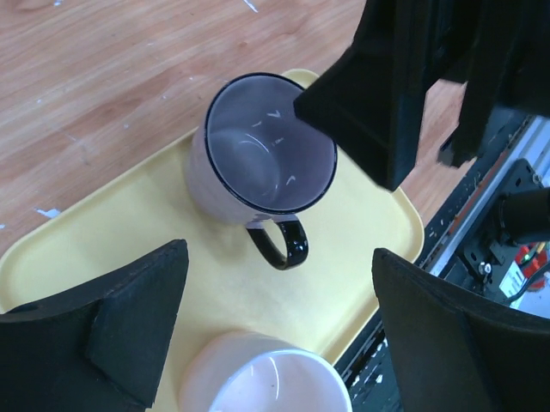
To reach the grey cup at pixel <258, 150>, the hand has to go left.
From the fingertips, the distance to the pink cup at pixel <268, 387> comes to 159 millimeters.
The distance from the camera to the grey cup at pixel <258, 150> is 276 millimeters.
